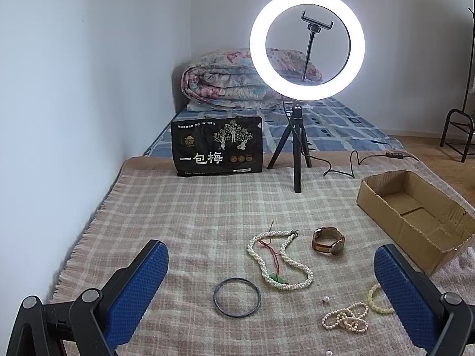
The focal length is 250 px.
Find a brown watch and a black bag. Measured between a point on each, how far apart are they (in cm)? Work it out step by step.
Brown watch: pixel (333, 239), depth ≈ 44.3 cm
Black bag: pixel (206, 147), depth ≈ 61.9 cm
Offset across the image ≈ 34.0 cm
Depth offset = 61.9 − 44.3 = 17.6 cm
Total distance = √(offset across the image² + depth offset²) = √(34.0² + 17.6²) = 38.3 cm
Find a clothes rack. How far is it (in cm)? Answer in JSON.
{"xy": [466, 126], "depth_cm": 164.7}
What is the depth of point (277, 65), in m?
1.184
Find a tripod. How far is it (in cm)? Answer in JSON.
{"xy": [295, 126], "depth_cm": 59.4}
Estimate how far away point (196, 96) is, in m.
1.199
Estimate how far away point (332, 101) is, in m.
1.595
